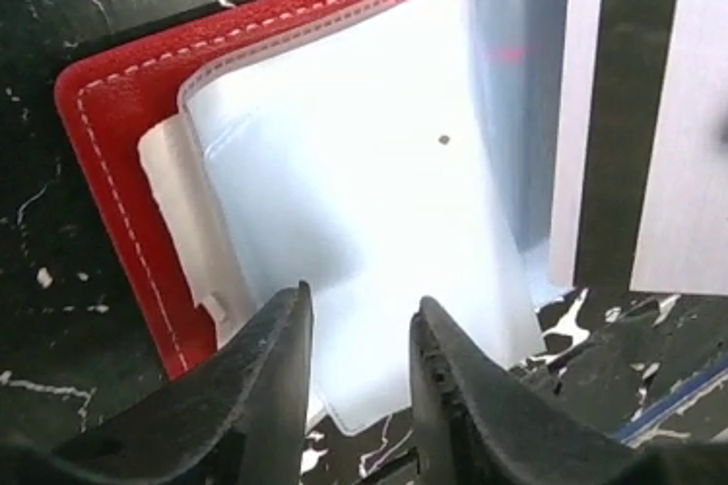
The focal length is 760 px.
(1) What lateral offset do the fingertips have to make up to be aligned with the red card holder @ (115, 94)? Measure in millimeters.
Solution: left by 38 millimetres
(2) What depth does the camera see the white credit card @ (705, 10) at? Measure in millimeters.
Solution: 129 millimetres
(3) Forward distance along the approach axis, fingertips to the red card holder? Measure in millimeters.
Solution: 10 millimetres
(4) Quick one: lateral offset from the jaws to the white credit card? Measure in millimeters.
Solution: right by 60 millimetres
